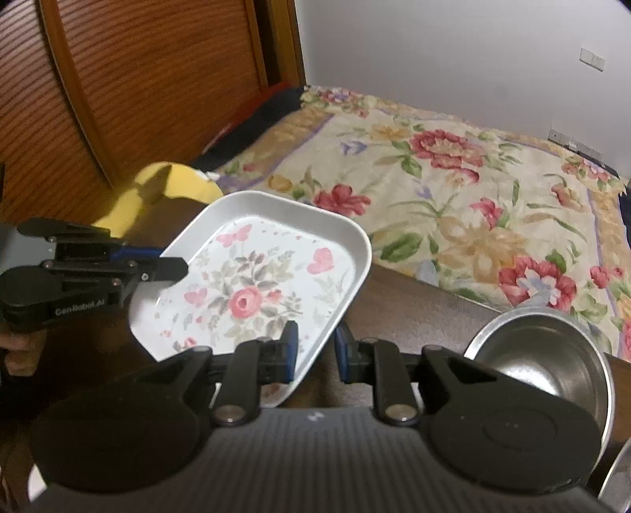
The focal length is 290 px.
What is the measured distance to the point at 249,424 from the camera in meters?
0.056

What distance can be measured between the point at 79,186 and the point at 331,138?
30.78 inches

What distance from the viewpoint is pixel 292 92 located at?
106.0 cm

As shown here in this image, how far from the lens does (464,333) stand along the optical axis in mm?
191

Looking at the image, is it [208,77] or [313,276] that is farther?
[208,77]

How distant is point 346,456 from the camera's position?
0.154 feet

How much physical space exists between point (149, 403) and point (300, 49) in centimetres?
230.2

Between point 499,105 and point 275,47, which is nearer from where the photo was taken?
point 275,47

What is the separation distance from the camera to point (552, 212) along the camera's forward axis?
60.4 centimetres

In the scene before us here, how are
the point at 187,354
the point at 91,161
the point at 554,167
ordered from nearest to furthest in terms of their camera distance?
1. the point at 187,354
2. the point at 91,161
3. the point at 554,167

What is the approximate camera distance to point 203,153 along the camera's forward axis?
88.3 cm

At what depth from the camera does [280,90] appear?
103.0cm

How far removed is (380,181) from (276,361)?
710 mm

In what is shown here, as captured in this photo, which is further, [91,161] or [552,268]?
[91,161]

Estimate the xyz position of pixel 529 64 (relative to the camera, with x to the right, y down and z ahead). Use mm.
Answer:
(1187, -1102, 1028)

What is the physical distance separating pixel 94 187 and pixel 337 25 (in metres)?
1.771

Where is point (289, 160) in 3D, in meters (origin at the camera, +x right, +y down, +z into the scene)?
(-0.085, -0.291, 0.817)

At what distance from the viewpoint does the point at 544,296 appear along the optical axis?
0.469m

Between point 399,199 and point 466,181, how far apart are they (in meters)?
0.219

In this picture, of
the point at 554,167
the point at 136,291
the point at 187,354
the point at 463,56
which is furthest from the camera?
the point at 463,56

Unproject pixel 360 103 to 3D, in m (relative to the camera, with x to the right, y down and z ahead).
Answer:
(0.170, -0.641, 1.065)

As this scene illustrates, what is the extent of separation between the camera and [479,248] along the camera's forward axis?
57.1 cm

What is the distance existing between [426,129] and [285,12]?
1436 millimetres
